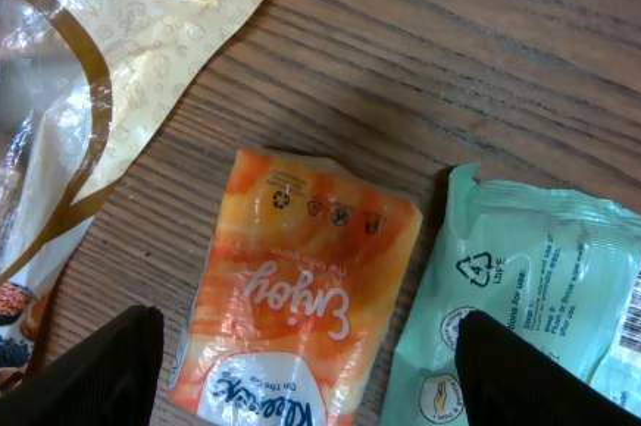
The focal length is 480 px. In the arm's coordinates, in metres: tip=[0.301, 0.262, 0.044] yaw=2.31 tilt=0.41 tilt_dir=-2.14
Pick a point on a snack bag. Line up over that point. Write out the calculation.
Snack bag: at (313, 229)
Where the gripper would land: (323, 290)
Offset right in the image ≈ -0.003 m
Offset up in the image ≈ 0.016 m
Image right, in the arm's axes = (cos(yaw), sin(yaw)) = (cos(2.31), sin(2.31)) = (-0.674, 0.739)
Image up, in the arm's axes = (-sin(yaw), cos(yaw)) = (-0.739, -0.674)
Move = offset right * image right + offset up * image up = -0.003 * (-0.674, 0.739) + 0.016 * (-0.739, -0.674) = (-0.010, -0.013) m
Goal = tip + move = (0.301, 0.262) + (-0.010, -0.013) = (0.291, 0.249) m
Distance to move = sqrt((-0.010)^2 + (-0.013)^2) = 0.016 m
Already lined up (within 0.02 m)? 0.016 < 0.02, so yes
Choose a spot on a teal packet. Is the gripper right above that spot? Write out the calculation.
Teal packet: at (621, 295)
Where the gripper would land: (323, 290)
Offset right in the image ≈ 0.074 m
Offset up in the image ≈ 0.000 m
Image right, in the arm's axes = (cos(yaw), sin(yaw)) = (cos(2.31), sin(2.31)) = (-0.674, 0.739)
Image up, in the arm's axes = (-sin(yaw), cos(yaw)) = (-0.739, -0.674)
Move = offset right * image right + offset up * image up = 0.074 * (-0.674, 0.739) + 0.000 * (-0.739, -0.674) = (-0.050, 0.055) m
Goal = tip + move = (0.301, 0.262) + (-0.050, 0.055) = (0.251, 0.317) m
Distance to move = sqrt((-0.050)^2 + 0.055^2) = 0.074 m
Lined up (within 0.02 m)? 0.074 >= 0.02, so no
